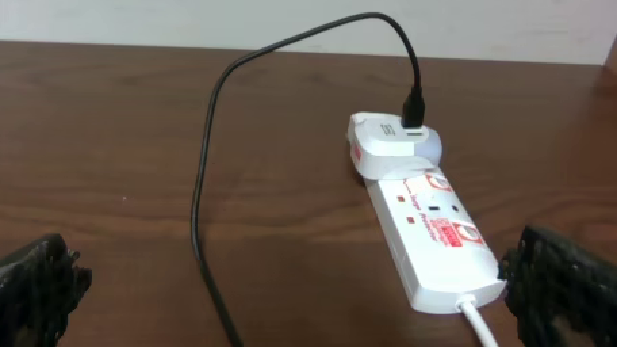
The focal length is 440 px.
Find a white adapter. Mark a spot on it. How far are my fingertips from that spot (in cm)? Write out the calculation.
Where the fingertips would meet: pixel (281, 273), depth ≈ 9.5 cm
White adapter: pixel (444, 258), depth ≈ 28.5 cm
Forward = object depth − fingertip depth = 28.5 − 9.5 = 19.0 cm
Right of the fingertips ≈ 10.6 cm
Down from the fingertips ≈ 6.1 cm
Distance = √(forward² + right² + down²) = √(19.0² + 10.6² + 6.1²) = 22.6 cm
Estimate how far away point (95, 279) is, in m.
0.278
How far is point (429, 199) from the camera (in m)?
0.329
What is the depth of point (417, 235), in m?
0.300
